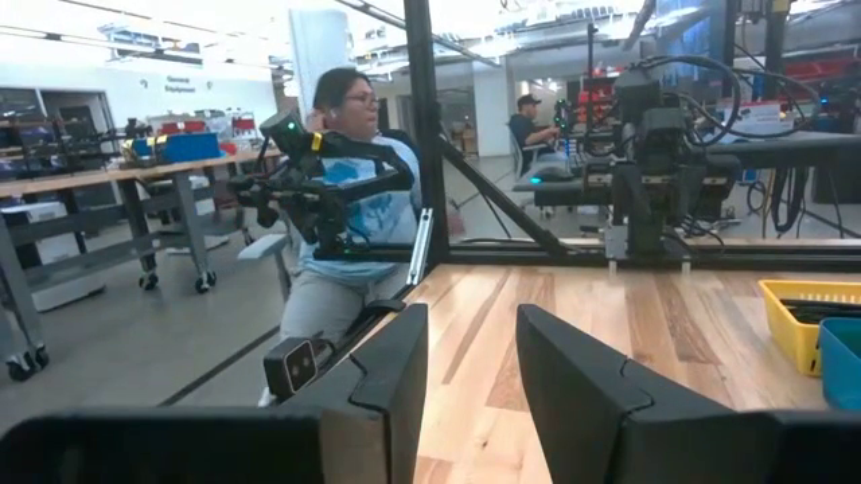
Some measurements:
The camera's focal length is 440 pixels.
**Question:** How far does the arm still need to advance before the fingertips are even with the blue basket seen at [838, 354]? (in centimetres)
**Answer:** 19.0 centimetres

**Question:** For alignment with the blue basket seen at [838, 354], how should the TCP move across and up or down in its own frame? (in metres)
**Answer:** 0.304 metres right and 0.141 metres down

